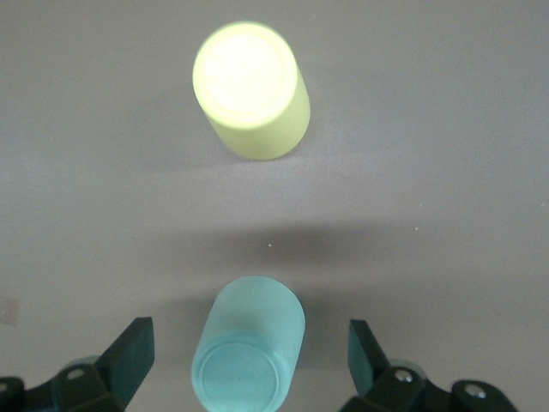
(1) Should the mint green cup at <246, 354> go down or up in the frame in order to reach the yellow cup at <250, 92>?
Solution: Up.
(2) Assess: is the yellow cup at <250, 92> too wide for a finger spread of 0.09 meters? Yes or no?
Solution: No.
